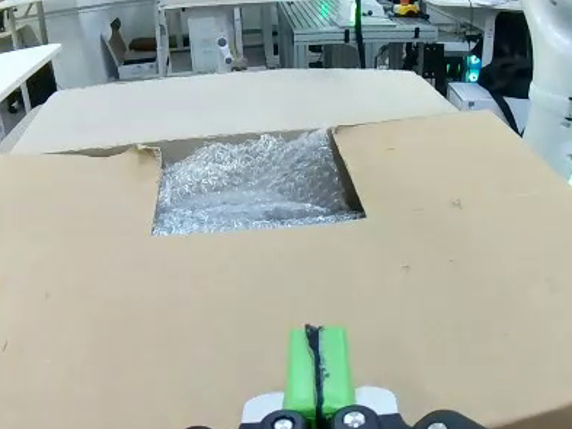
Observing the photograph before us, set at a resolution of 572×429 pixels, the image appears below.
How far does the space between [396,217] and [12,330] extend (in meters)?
0.17

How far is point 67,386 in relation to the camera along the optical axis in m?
0.16

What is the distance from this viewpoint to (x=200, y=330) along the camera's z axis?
0.18m

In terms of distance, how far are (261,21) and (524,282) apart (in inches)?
156.10

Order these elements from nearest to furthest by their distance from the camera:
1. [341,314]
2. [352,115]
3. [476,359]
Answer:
[476,359] → [341,314] → [352,115]

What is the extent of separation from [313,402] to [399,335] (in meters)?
0.07

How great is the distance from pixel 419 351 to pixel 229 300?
73 mm

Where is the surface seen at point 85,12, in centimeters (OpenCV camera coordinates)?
(-143.2, -144.3, 338.6)

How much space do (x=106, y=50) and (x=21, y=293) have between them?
410.1 centimetres

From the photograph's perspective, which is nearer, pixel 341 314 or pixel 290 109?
pixel 341 314

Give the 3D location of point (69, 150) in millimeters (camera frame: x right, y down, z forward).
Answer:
(-149, -44, 340)

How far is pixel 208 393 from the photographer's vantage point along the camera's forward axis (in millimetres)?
153

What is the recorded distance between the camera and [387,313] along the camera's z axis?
0.18 meters

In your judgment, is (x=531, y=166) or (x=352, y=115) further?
(x=352, y=115)

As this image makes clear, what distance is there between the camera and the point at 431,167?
0.29 m

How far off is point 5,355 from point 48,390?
28 millimetres

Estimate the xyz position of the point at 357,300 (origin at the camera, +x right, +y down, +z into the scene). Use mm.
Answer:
(27, 32, 194)

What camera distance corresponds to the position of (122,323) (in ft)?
0.60

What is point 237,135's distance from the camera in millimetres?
348

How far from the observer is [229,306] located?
7.51 inches

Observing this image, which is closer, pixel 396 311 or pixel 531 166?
pixel 396 311

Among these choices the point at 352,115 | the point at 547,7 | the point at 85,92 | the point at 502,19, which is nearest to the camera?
the point at 352,115

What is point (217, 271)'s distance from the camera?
0.693 ft
